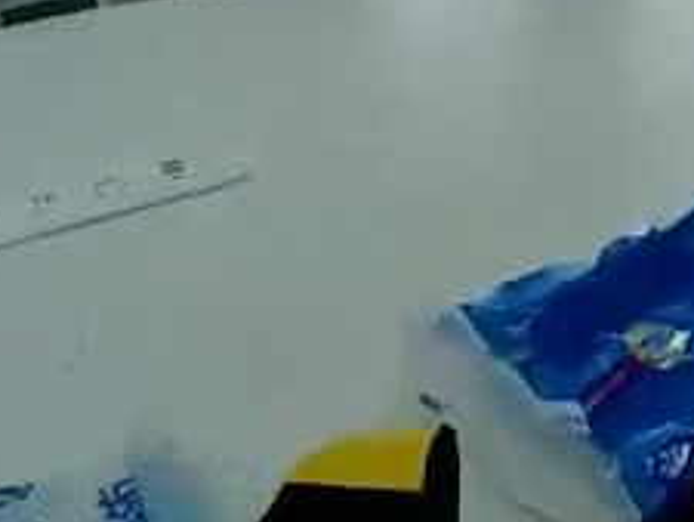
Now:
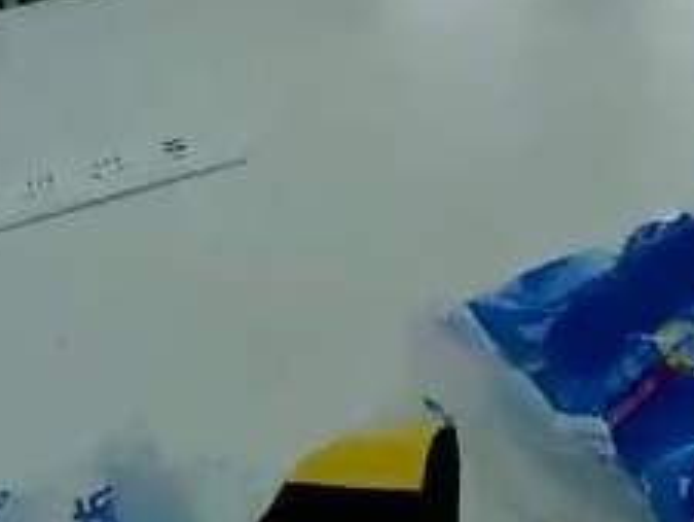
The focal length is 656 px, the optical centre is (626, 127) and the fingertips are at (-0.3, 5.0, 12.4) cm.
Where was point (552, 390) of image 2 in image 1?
[534, 379]
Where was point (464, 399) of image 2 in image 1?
[455, 392]
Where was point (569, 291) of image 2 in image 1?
[548, 292]
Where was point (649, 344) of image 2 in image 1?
[618, 342]
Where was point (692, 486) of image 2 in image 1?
[657, 464]
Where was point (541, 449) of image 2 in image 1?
[523, 432]
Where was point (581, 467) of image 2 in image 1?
[559, 448]
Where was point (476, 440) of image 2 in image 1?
[469, 433]
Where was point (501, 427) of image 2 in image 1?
[487, 414]
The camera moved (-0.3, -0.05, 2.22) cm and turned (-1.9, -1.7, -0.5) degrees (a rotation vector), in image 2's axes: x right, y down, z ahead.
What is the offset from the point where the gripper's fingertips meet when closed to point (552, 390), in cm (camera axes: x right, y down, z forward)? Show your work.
Match in image 1: (534, 379)
Lens distortion: noticeable, but triangulation still works here
Corrected for the turn = (534, 379) rotated by (1.9, 1.7, 0.5) degrees = (553, 353)
Disparity in y = 353 - 390 = -37 px
Pixels from centre = 353 - 127 = 226 px
Depth = (focal length * move down - pixels from centre * move ahead) / disparity = (656 * (-0.05) - 226 * 2.22) / (-37) = (-32.8 - 501.72) / (-37) = -534.52 / (-37) = 14.4 cm
Right of the camera: about -1.7 cm
Down from the camera: about 6.2 cm
Offset = (right, down, depth) - fingertips = (-1.7, 6.2, 14.4) - (-0.3, 5.0, 12.4) = (-1.4, 1.2, 2.0) cm
If I closed now, would that point be between the fingertips? no
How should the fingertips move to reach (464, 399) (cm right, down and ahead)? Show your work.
Match in image 1: (455, 392)
Lens distortion: noticeable, but triangulation still works here
Corrected for the turn = (455, 392) rotated by (1.9, 1.7, 0.5) degrees = (475, 364)
Disparity in y = 364 - 399 = -35 px
Pixels from centre = 364 - 127 = 237 px
Depth = (focal length * move down - pixels from centre * move ahead) / disparity = (656 * (-0.05) - 237 * 2.22) / (-35) = (-32.8 - 526.14) / (-35) = -558.94 / (-35) = 16.0 cm
Right of the camera: about -4.3 cm
Down from the camera: about 7.2 cm
Offset = (right, down, depth) - fingertips = (-4.3, 7.2, 16.0) - (-0.3, 5.0, 12.4) = (-4.0, 2.2, 3.6) cm
If I closed now, would that point be between the fingertips? no
